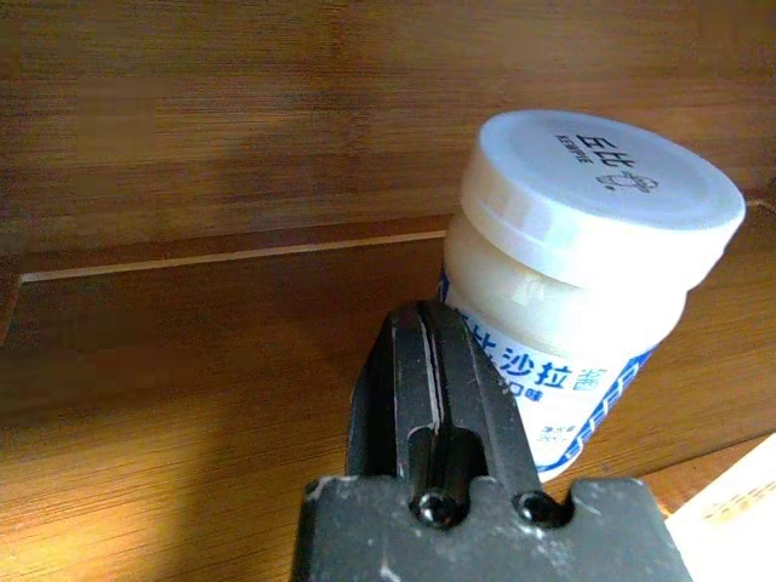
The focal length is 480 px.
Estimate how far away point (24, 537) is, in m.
0.124
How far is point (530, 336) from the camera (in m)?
0.094
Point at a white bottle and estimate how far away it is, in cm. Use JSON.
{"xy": [583, 237], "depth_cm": 7.6}
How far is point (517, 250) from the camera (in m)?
0.086
